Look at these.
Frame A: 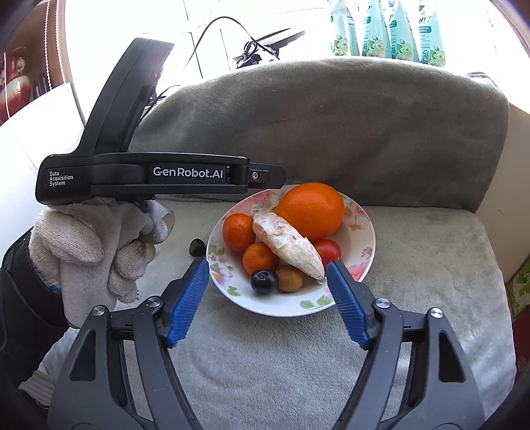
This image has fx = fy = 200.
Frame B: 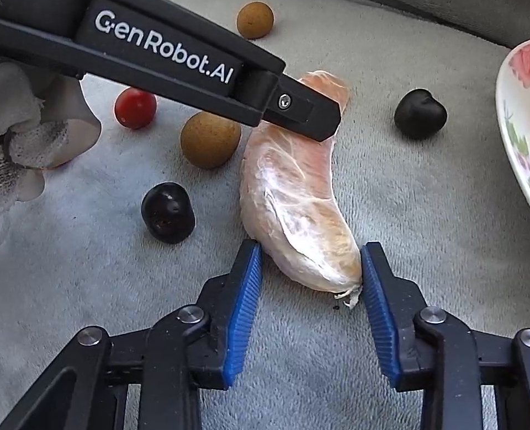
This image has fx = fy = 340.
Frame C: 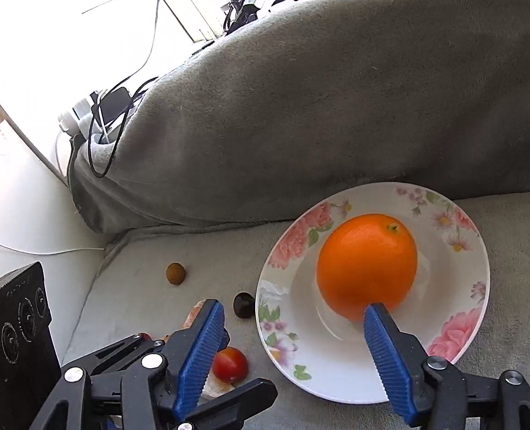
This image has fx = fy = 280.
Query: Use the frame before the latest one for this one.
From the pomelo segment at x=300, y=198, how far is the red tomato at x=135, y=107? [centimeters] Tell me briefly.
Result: About 11.1 cm, straight-line.
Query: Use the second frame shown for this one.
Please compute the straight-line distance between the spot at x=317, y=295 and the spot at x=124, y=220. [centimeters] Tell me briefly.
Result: The distance is about 9.5 cm.
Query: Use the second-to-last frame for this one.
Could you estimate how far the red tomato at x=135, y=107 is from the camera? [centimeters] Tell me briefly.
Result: I'd say 17.2 cm.
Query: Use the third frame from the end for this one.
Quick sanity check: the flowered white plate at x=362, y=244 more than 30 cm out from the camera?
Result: No
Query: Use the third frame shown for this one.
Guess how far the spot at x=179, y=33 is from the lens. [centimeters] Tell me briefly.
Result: It's about 82.9 cm away.
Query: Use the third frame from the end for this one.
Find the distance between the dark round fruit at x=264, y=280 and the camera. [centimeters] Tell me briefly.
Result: I'd estimate 16.6 cm.
